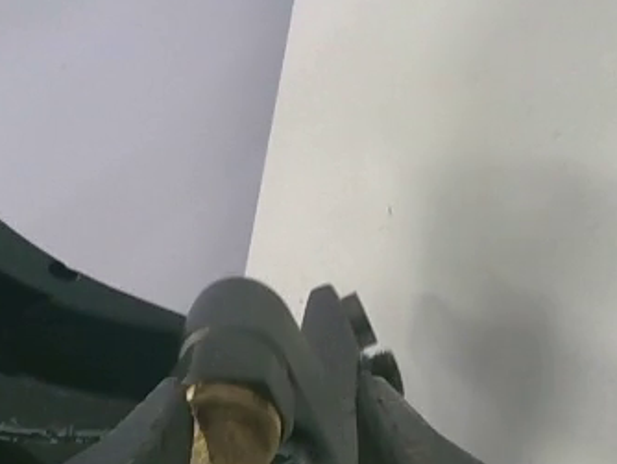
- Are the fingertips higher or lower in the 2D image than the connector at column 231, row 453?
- In the 2D image, the fingertips appear higher than the connector at column 231, row 453.
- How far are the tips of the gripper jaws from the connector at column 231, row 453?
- The straight-line distance between the gripper tips and the connector at column 231, row 453 is 1.7 centimeters.
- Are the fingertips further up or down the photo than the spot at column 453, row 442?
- The fingertips are further up in the photo.
